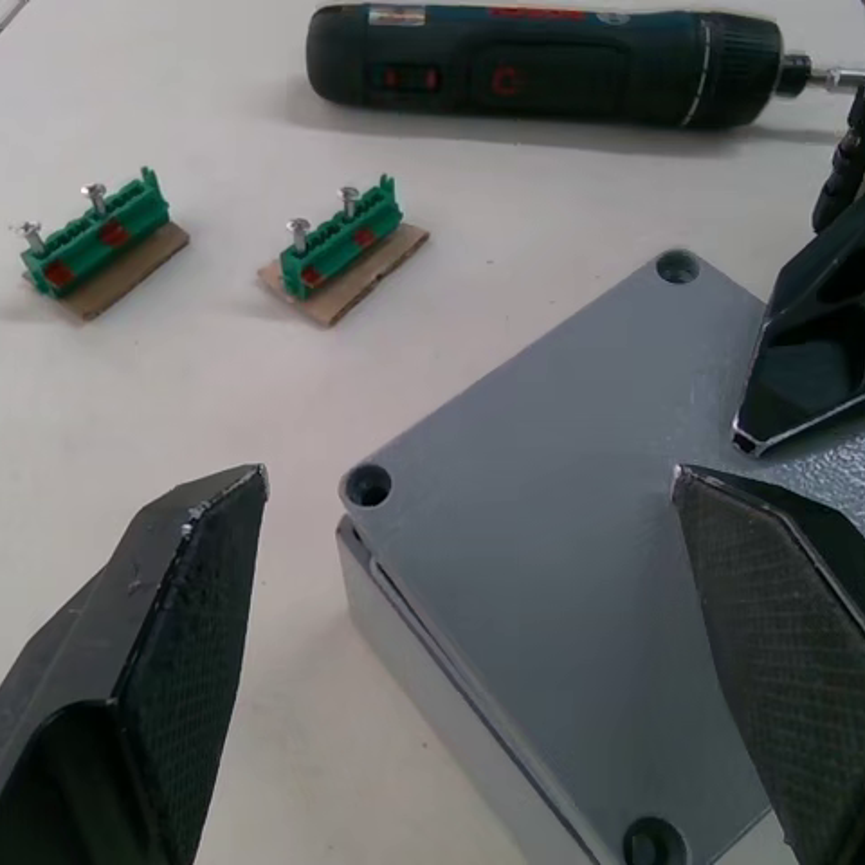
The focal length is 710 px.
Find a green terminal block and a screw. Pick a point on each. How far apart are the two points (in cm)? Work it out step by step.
Green terminal block: at (336, 244), depth ≈ 21.0 cm
Screw: at (300, 226), depth ≈ 19.9 cm
Offset in the image plane ≈ 0.9 cm
Depth offset = 21.0 − 19.9 = 1.1 cm
Total distance = √(offset in the image plane² + depth offset²) = √(0.9² + 1.1²) = 1.4 cm
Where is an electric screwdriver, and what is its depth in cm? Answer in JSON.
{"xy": [703, 71], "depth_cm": 24.7}
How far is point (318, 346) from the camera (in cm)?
20.7
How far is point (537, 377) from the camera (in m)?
0.120
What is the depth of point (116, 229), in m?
0.209
